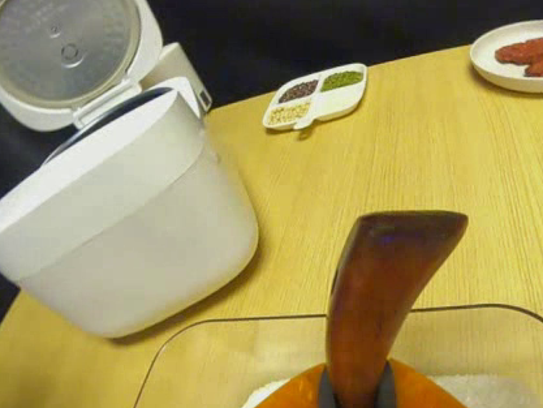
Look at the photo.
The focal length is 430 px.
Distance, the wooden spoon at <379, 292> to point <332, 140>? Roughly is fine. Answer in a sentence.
It's about 43 cm.
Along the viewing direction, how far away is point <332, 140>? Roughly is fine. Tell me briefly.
Somewhere near 51 cm.
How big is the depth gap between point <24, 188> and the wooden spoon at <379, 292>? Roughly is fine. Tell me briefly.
Roughly 20 cm farther from the camera.
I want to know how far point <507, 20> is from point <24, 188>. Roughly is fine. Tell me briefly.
Around 77 cm.
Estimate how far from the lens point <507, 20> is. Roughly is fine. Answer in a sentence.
Point <507, 20> sits about 59 cm away.
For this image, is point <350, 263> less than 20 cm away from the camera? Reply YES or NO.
YES
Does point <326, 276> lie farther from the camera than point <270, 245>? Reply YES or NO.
NO
